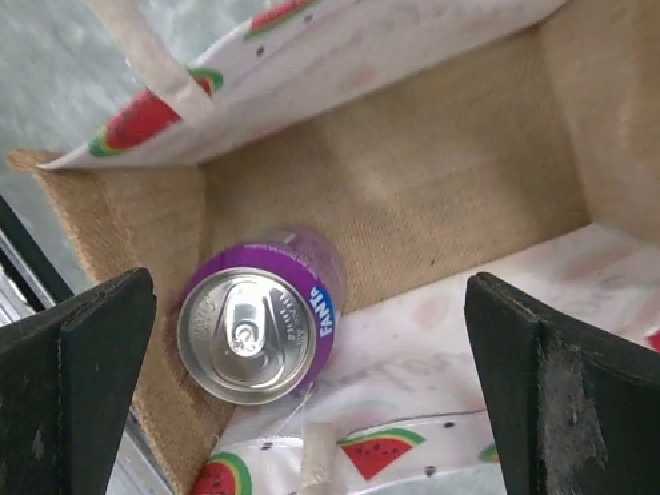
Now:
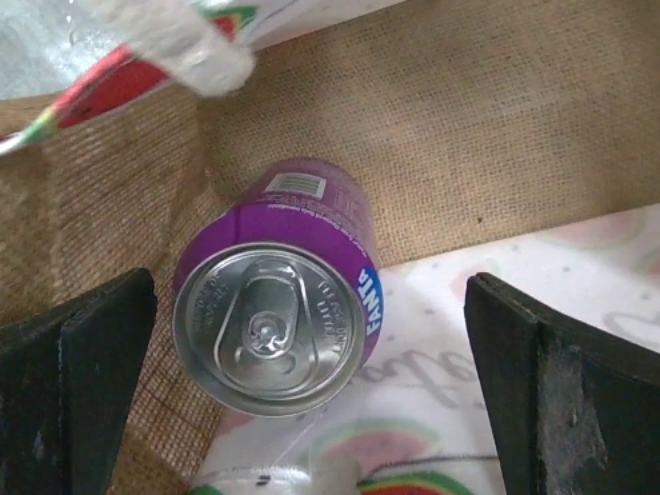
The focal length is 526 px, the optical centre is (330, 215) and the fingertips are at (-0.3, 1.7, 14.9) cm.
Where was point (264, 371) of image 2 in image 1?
[245, 367]
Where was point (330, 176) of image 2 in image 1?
[302, 233]
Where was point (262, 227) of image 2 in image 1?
[239, 258]
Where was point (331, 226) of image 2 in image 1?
[290, 258]
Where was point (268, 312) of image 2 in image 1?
[246, 320]
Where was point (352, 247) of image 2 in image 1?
[305, 271]
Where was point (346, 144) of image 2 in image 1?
[319, 211]
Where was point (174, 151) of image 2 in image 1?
[191, 209]
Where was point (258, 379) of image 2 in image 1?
[240, 374]
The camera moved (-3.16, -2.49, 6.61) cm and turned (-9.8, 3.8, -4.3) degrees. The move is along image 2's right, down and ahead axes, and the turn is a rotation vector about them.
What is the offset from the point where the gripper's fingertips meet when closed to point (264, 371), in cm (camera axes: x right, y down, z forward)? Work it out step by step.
Match in image 1: (245, 367)
Lens distortion: small
Without the rotation = (245, 367) rotated by (9.8, -3.8, 4.3) degrees = (204, 267)
Disparity in y = 267 - 371 = -104 px
Pixels from centre = 267 - 215 = 52 px
Depth = (focal length * move down - pixels from centre * move ahead) / disparity = (526 * (-2.49) - 52 * 6.61) / (-104) = (-1309.74 - 343.72) / (-104) = -1653.46 / (-104) = 15.9 cm
Right of the camera = (x - centre x) * depth / focal length = (264 - 330) * 15.9 / 526 = -2.0 cm
Down from the camera = (y - centre y) * depth / focal length = (371 - 215) * 15.9 / 526 = 4.7 cm
From the fingertips = (right, down, depth) - fingertips = (-2.0, 4.7, 15.9) - (-0.3, 1.7, 14.9) = (-1.7, 3.0, 1.0) cm
Would closing now pinch that exact spot? no
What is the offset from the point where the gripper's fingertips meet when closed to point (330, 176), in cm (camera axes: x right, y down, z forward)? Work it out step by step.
Match in image 1: (302, 233)
Lens distortion: small
Without the rotation = (302, 233) rotated by (9.8, -3.8, 4.3) degrees = (268, 139)
Disparity in x = 268 - 330 = -62 px
Pixels from centre = 268 - 330 = -62 px
Depth = (focal length * move right - pixels from centre * move ahead) / disparity = (526 * (-3.16) - (-62) * 6.61) / (-62) = (-1662.16 - (-409.82)) / (-62) = -1252.34 / (-62) = 20.2 cm
Right of the camera = (x - centre x) * depth / focal length = (330 - 330) * 20.2 / 526 = 0.0 cm
Down from the camera = (y - centre y) * depth / focal length = (176 - 215) * 20.2 / 526 = -1.5 cm
From the fingertips = (right, down, depth) - fingertips = (0.0, -1.5, 20.2) - (-0.3, 1.7, 14.9) = (0.3, -3.2, 5.3) cm
Would closing now pinch that exact spot? no
